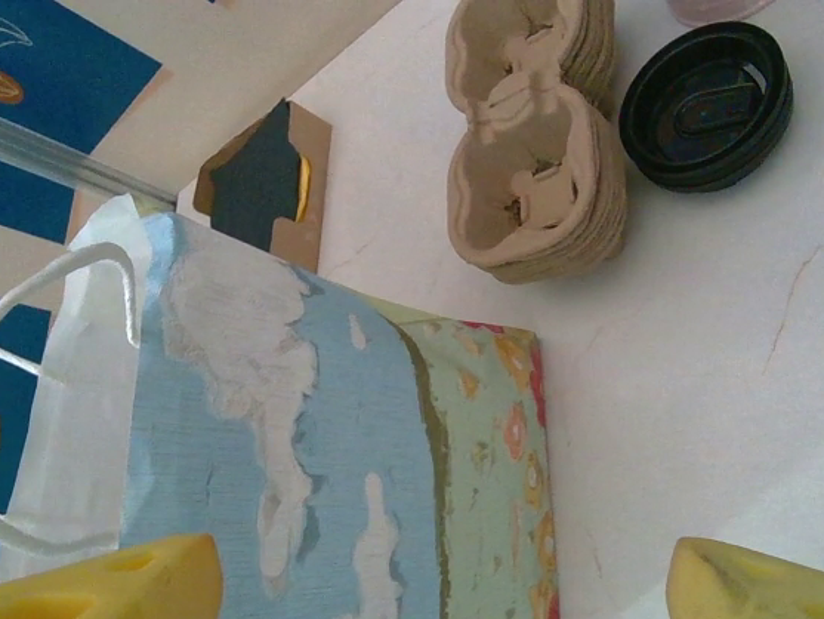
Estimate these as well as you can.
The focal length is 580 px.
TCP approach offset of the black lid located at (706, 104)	11.8 inches
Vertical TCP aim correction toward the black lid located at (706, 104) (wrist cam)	Up
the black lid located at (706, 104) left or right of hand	Right
